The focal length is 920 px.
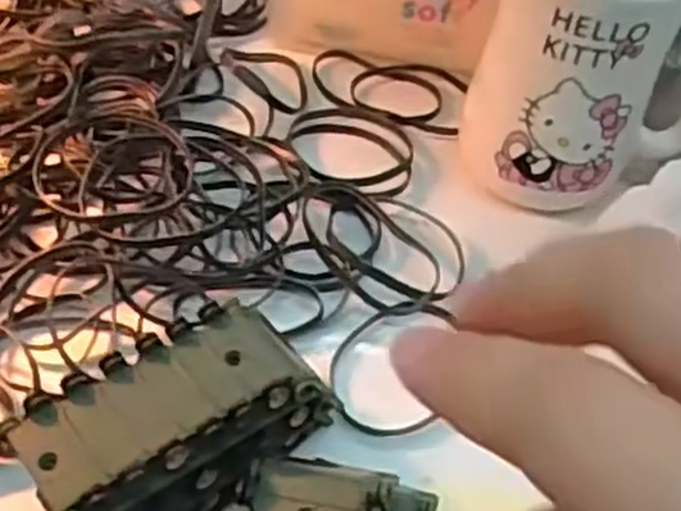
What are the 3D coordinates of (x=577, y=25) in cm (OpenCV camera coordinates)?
(9.1, -8.9, 36.0)

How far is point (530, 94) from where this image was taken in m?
0.389

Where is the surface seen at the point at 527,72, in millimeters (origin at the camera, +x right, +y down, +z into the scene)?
(77, -76, 386)

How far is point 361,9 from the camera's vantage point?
0.482 metres

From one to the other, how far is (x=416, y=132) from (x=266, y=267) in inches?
4.83

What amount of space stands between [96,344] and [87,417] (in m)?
0.068

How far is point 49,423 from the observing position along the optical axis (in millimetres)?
275

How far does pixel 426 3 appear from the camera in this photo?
1.545 ft

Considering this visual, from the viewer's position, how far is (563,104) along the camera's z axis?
0.386 metres

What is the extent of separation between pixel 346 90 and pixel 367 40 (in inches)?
1.30

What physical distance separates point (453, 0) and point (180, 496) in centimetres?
29.2

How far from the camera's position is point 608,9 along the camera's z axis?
35.3 centimetres

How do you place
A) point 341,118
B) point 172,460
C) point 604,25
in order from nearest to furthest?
point 172,460 < point 604,25 < point 341,118

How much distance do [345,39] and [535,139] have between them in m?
0.141

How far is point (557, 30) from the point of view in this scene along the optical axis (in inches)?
14.41

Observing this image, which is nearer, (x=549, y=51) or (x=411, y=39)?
(x=549, y=51)

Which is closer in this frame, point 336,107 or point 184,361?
point 184,361

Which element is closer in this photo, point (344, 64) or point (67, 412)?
point (67, 412)

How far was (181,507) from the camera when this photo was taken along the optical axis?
0.288 m

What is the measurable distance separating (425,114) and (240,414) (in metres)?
0.242

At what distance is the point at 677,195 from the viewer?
340 mm

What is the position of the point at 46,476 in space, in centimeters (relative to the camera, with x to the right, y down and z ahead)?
(-8.6, 6.5, 26.4)

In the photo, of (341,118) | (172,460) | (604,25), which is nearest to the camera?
(172,460)
